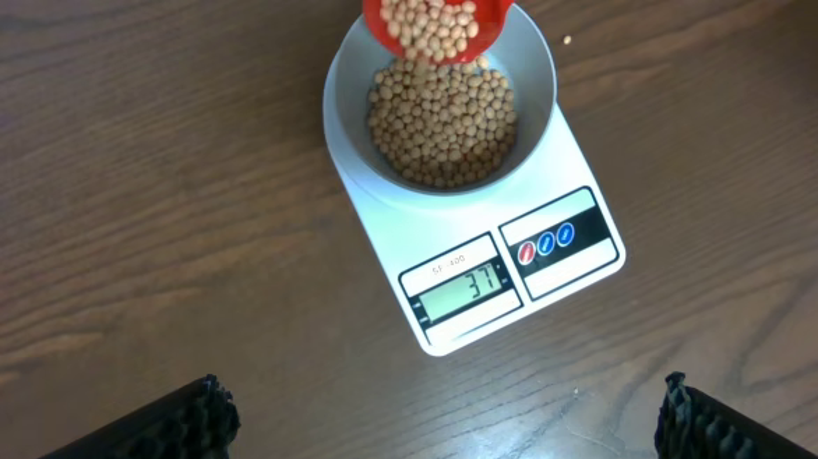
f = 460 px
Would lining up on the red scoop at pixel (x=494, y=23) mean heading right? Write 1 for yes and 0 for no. 1
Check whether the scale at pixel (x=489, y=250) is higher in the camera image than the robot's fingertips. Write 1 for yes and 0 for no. 1
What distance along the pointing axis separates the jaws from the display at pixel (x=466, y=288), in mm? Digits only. 187
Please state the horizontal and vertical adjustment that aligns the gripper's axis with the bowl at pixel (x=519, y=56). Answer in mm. right by 42, up by 58
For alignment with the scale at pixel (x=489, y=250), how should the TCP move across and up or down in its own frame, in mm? right by 26, down by 59
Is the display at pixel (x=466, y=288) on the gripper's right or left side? right
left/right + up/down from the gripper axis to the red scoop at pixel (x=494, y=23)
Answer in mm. right by 21, up by 75
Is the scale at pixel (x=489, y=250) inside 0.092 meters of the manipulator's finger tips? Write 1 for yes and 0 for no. 0
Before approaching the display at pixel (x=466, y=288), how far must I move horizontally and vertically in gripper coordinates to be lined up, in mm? right by 12, down by 81
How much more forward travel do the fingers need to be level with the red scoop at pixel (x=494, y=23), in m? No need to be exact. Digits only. 0.16
